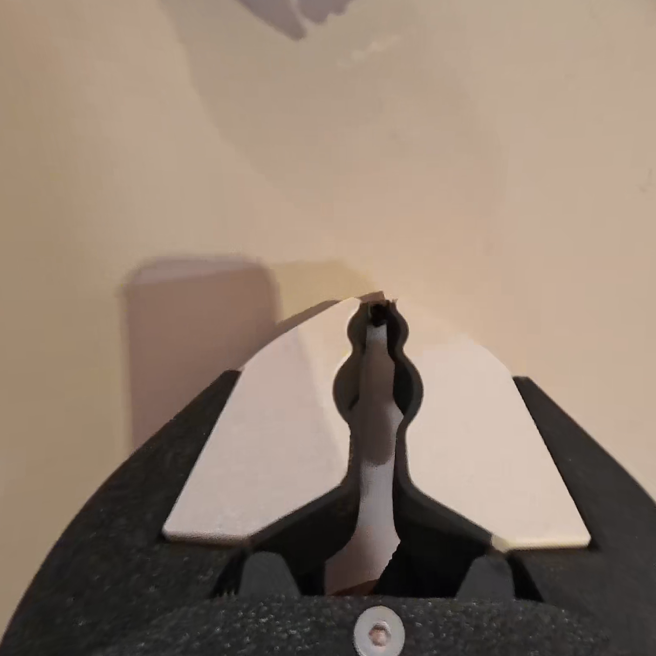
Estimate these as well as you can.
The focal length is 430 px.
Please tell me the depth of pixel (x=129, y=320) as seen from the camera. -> 6.1 in
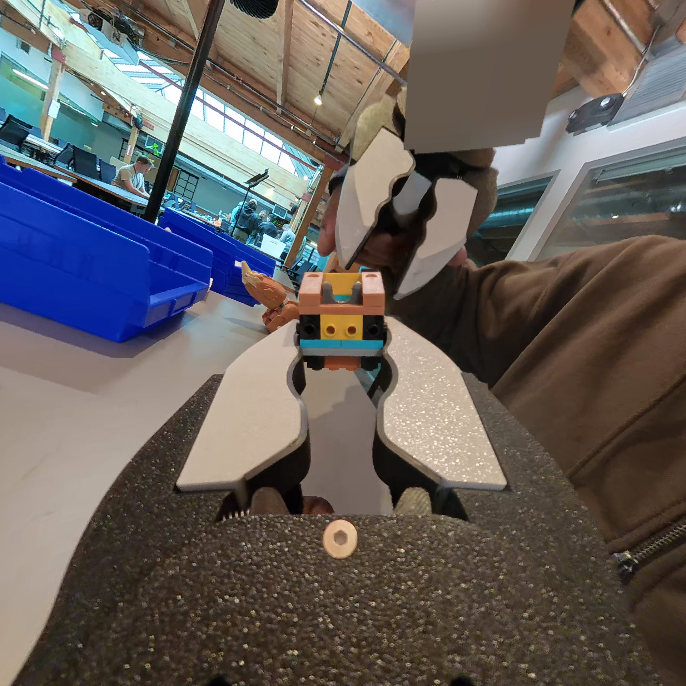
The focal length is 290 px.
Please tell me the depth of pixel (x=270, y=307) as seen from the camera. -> 20.9 in
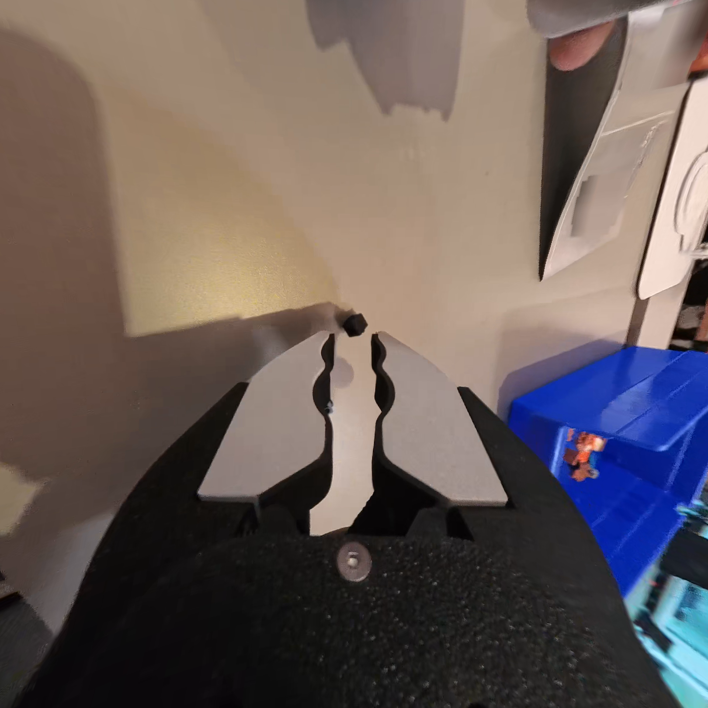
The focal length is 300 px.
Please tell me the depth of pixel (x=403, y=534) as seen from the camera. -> 6.5 in
